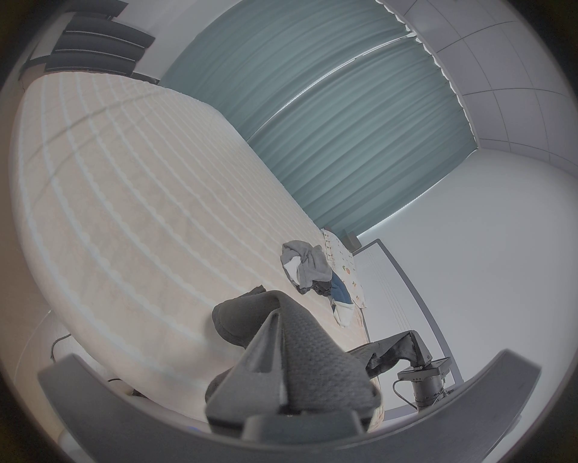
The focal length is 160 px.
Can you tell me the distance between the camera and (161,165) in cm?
34.7

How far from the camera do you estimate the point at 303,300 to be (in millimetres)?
568

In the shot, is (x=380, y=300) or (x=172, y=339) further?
(x=380, y=300)

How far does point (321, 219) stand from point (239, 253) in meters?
1.523

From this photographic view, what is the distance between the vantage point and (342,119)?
52.31 inches

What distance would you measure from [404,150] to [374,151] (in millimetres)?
376

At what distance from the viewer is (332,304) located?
0.746m

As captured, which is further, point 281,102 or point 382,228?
point 382,228

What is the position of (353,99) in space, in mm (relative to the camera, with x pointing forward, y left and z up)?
(1214, -659, 1334)

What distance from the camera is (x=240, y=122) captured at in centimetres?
143.9

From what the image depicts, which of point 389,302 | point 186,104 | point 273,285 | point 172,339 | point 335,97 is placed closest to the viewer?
point 172,339

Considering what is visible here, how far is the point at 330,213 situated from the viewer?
5.921 feet

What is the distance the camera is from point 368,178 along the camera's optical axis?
1567mm

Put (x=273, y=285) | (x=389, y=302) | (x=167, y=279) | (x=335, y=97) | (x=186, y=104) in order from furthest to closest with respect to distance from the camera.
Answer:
(x=335, y=97) → (x=389, y=302) → (x=186, y=104) → (x=273, y=285) → (x=167, y=279)

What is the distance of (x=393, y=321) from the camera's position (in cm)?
81.3

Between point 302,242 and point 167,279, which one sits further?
point 302,242

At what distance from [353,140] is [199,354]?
1862 mm

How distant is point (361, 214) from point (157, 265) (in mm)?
1915

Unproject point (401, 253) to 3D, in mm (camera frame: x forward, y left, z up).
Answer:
(1194, -998, -201)

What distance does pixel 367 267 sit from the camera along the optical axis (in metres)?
1.347

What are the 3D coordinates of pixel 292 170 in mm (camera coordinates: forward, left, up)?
(1628, -37, 659)

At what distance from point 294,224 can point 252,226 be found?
1.500ft

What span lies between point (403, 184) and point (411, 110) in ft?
2.829
